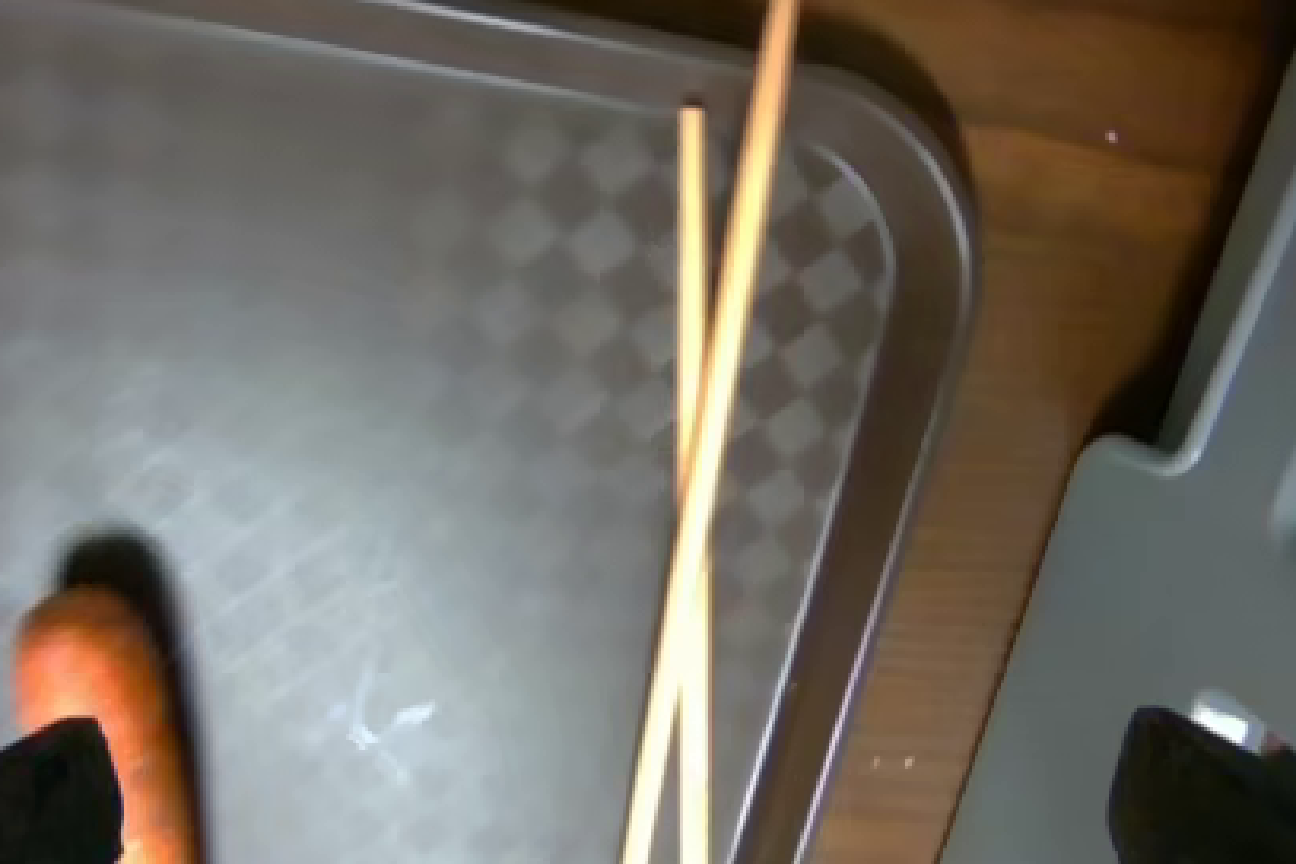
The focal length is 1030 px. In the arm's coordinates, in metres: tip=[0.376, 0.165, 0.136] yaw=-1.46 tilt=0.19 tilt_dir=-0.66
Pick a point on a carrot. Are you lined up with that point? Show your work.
Carrot: pixel (87, 659)
Where the gripper would land: (509, 398)
Error right in the picture ≈ -0.091 m
Error up in the picture ≈ -0.048 m
Picture right, in the arm's axes = (cos(yaw), sin(yaw)) = (cos(-1.46), sin(-1.46)) = (0.111, -0.994)
Picture up, in the arm's axes = (-sin(yaw), cos(yaw)) = (0.994, 0.111)
Move = error right × picture right + error up × picture up = -0.091 × (0.111, -0.994) + (-0.048) × (0.994, 0.111) = (-0.058, 0.085) m
Goal = tip + move = (0.376, 0.165) + (-0.058, 0.085) = (0.318, 0.250) m
Distance to move = √((-0.058)² + 0.085²) = 0.103 m
Lined up (within 0.02 m)? 0.103 ≥ 0.02, so no
